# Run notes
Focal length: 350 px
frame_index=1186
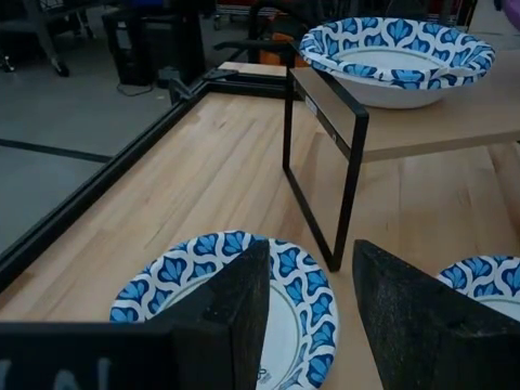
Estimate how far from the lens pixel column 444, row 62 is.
roughly 14.4 in

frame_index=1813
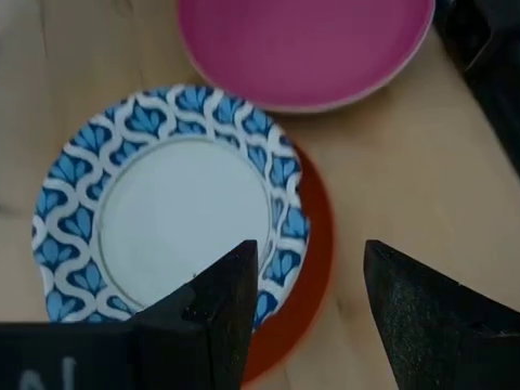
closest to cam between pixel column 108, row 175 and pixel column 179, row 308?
pixel column 179, row 308

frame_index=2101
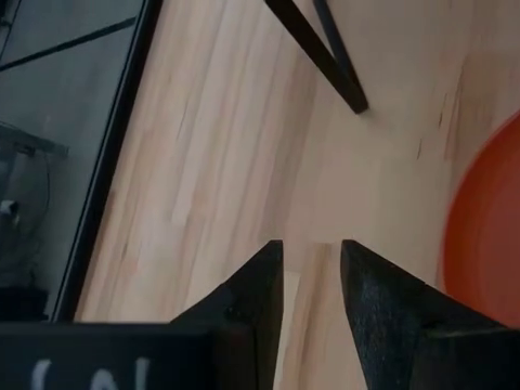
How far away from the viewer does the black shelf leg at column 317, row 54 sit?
roughly 7.9 in

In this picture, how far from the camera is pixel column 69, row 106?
roughly 103.9 in

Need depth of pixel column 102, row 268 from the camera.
roughly 16.7 in

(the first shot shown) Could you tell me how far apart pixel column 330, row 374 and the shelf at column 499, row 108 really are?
roughly 11.8 in

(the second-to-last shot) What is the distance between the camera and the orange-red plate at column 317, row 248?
roughly 9.2 in

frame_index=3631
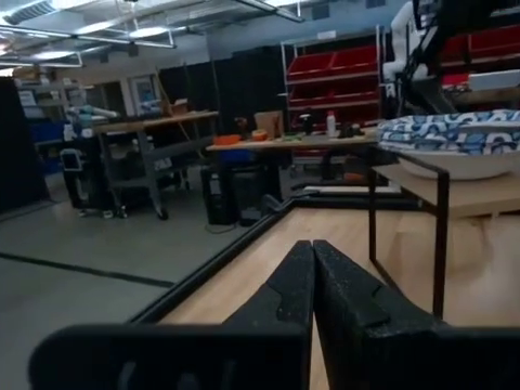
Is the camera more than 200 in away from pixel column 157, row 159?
nope

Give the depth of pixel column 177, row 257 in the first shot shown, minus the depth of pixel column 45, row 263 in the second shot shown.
4.6 in

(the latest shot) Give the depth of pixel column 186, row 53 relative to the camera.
roughly 209.7 in

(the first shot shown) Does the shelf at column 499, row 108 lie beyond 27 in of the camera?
nope

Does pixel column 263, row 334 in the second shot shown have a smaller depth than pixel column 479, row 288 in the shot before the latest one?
nope

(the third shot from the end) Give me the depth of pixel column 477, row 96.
roughly 10.2 in

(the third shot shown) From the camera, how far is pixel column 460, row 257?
roughly 7.4 in

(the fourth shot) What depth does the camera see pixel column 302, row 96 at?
roughly 171.1 in

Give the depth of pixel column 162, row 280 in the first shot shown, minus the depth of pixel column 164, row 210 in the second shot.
2.7 in

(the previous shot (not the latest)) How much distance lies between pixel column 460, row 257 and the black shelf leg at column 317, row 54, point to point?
roughly 5.6 in

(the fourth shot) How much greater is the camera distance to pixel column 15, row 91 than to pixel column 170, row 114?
roughly 24.2 in

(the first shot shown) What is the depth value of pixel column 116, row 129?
roughly 96.3 in

